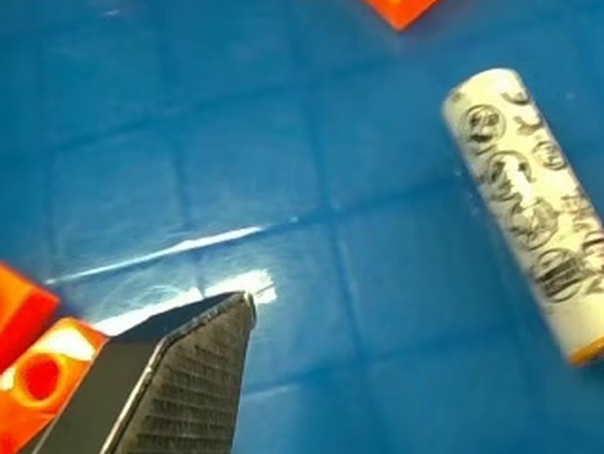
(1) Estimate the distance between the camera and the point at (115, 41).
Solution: 6.2 inches.
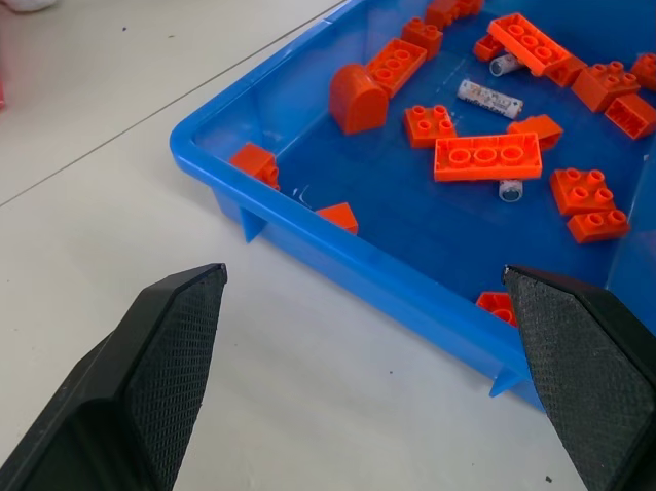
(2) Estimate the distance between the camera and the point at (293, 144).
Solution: 10.6 inches.
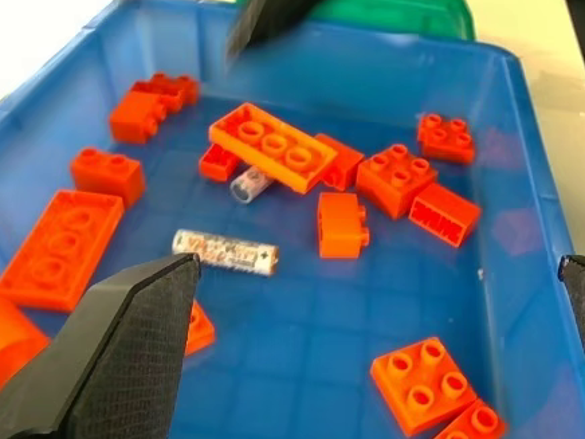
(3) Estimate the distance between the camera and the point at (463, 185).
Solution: 11.5 inches.
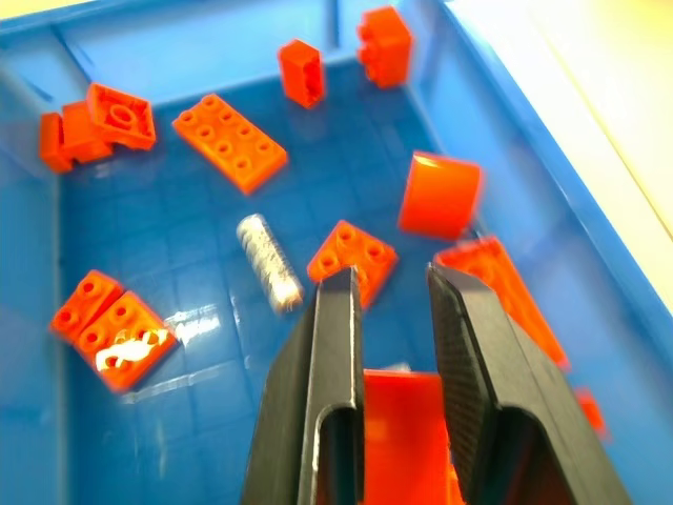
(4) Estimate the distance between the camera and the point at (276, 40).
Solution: 9.0 inches.
